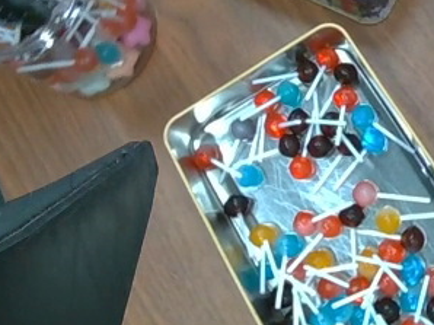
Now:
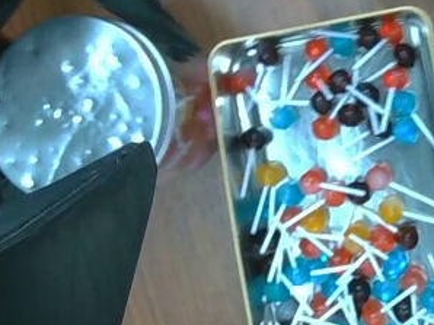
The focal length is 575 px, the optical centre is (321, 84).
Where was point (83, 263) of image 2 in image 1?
on the gripper
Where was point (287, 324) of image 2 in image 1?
out of view
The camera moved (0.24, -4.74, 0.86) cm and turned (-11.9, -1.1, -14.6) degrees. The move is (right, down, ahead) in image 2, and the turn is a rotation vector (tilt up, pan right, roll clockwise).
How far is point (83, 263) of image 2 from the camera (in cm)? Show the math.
In image 1: it moves with the camera, so can't triangulate
Estimated depth ≈ 10.6 cm
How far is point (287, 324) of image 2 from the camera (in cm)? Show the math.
In image 1: out of view, so can't triangulate
Estimated depth ≈ 31.5 cm
